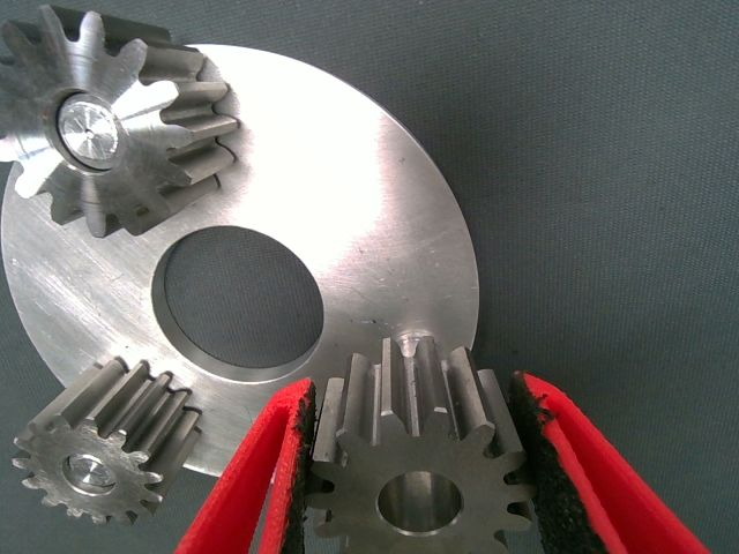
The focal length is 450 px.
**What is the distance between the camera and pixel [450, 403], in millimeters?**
approximately 82 mm

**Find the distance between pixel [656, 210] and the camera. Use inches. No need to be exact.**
approximately 5 in

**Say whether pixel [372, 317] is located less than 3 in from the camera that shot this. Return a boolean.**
false

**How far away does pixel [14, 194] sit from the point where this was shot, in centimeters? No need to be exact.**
approximately 12 cm

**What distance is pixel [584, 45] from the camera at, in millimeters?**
approximately 101 mm

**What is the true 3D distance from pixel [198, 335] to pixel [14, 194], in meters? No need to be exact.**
approximately 0.06 m

